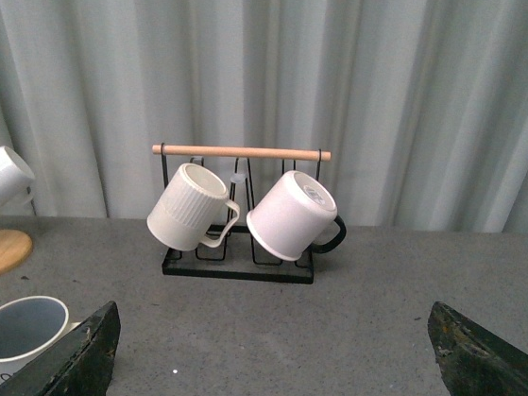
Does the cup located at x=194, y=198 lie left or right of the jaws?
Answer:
left
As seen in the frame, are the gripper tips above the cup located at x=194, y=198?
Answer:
no
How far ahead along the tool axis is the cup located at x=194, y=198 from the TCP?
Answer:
14.1 inches
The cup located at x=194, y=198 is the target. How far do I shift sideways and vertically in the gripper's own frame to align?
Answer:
2.5 inches to the left; 5.5 inches down
